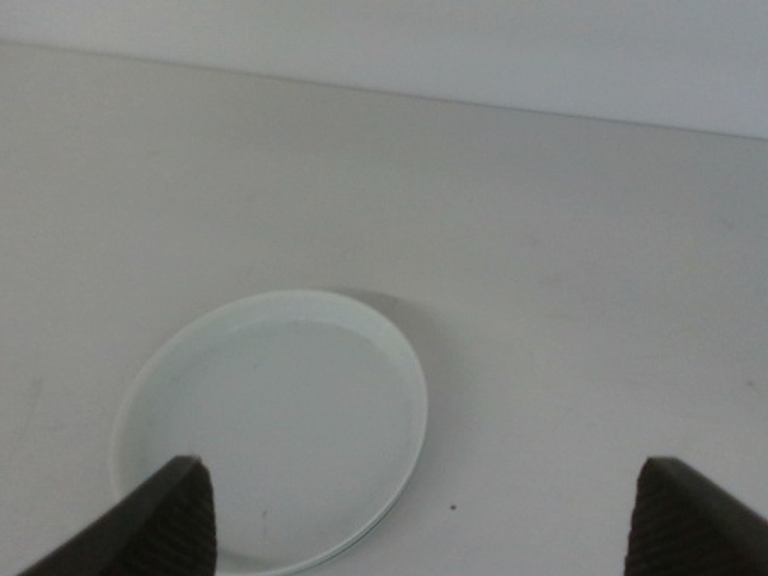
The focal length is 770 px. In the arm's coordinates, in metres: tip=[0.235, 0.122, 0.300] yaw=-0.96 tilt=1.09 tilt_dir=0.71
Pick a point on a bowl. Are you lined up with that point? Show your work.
Bowl: at (276, 423)
Going straight down, the gripper lands: below the image
Error right in the image ≈ -0.124 m
Error up in the image ≈ 0.208 m
Image right, in the arm's axes = (cos(yaw), sin(yaw)) = (cos(-0.96), sin(-0.96)) = (0.574, -0.819)
Image up, in the arm's axes = (-sin(yaw), cos(yaw)) = (0.819, 0.574)
Move = error right × image right + error up × image up = -0.124 × (0.574, -0.819) + 0.208 × (0.819, 0.574) = (0.099, 0.221) m
Goal = tip + move = (0.235, 0.122) + (0.099, 0.221) = (0.334, 0.343) m
Length of the move = √(0.099² + 0.221²) = 0.242 m
Lined up (within 0.02 m)? 0.242 ≥ 0.02, so no
